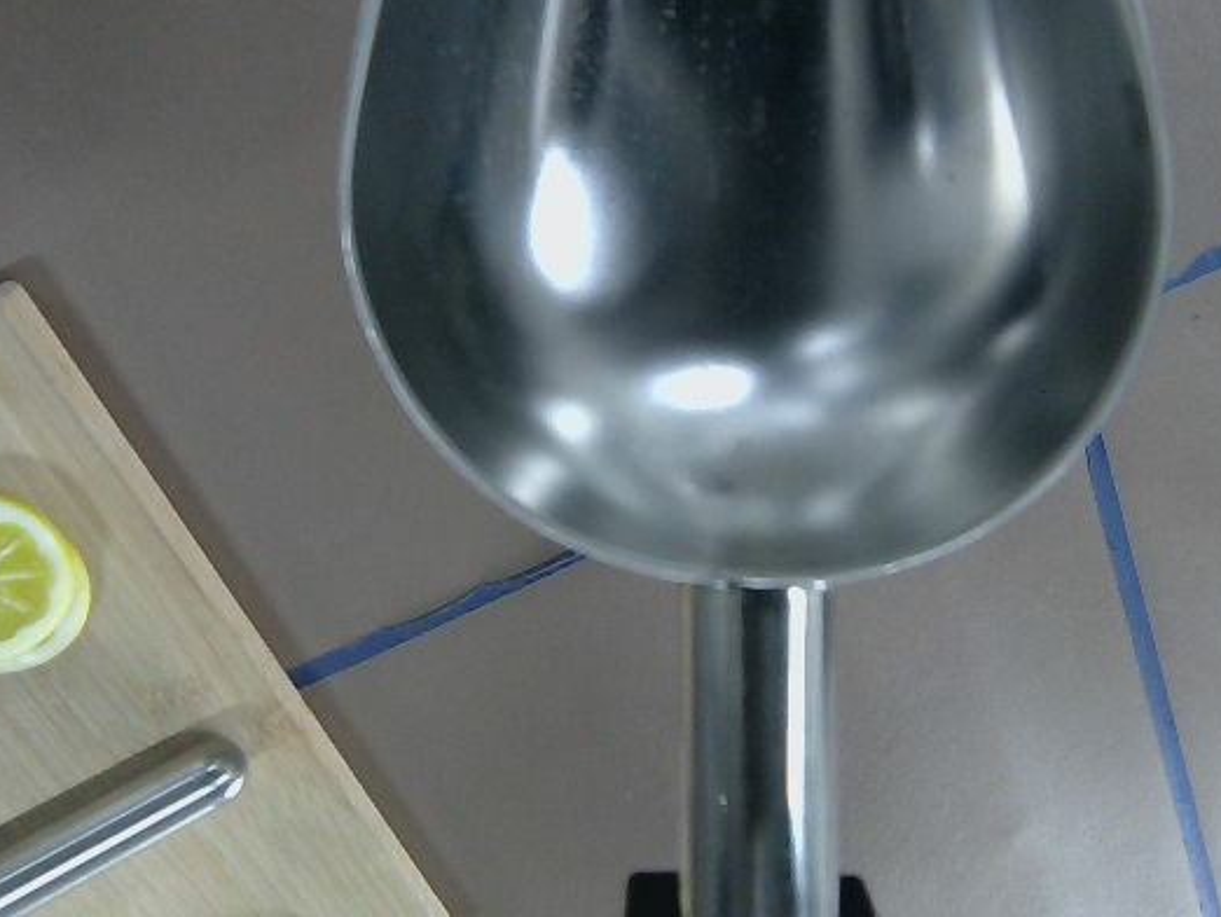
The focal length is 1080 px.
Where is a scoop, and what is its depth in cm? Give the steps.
Pixel: (754, 190)
Endpoints: (380, 355), (1130, 355)
Span in the image = 1130 - 380 = 750 px
True span ≈ 10.3 cm
Depth = focal length × true span / span in the image = 1080 × 10.3 / 750 = 14.8 cm
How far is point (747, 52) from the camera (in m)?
0.15
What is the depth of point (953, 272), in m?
0.15
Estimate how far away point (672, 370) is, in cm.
14.2
